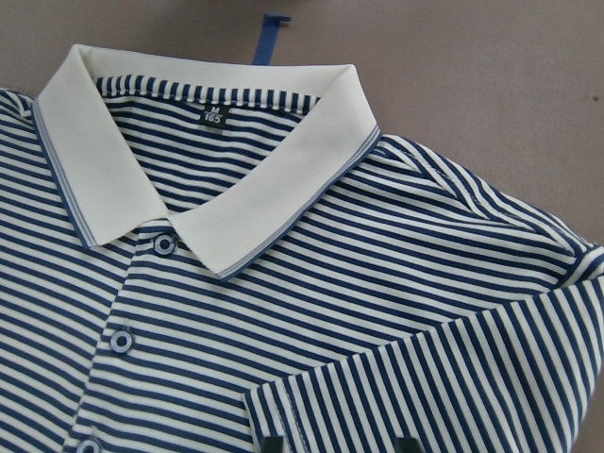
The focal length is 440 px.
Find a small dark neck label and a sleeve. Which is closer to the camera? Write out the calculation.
Small dark neck label: at (212, 117), depth ≈ 23.9 cm
Sleeve: at (497, 379), depth ≈ 19.4 cm
Compare the depths: 19.4 < 23.9
Answer: sleeve
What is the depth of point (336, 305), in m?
0.21
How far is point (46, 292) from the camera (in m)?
0.22
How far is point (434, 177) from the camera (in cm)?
22.3
